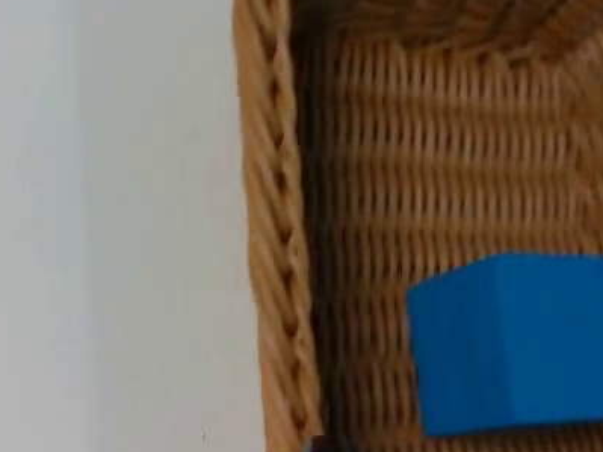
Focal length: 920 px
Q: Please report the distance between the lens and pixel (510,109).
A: ~37.2 cm
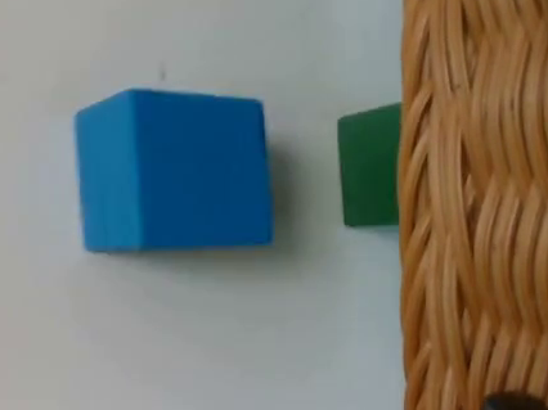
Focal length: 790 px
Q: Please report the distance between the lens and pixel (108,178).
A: ~27.0 cm
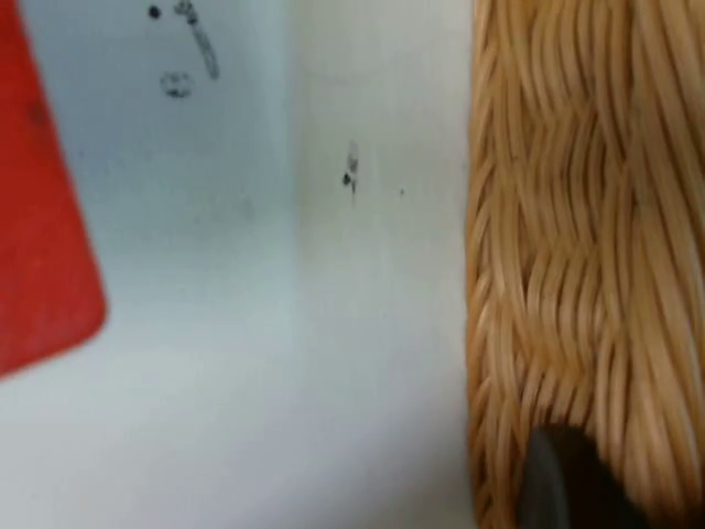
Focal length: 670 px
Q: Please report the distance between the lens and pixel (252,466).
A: ~12.2 cm
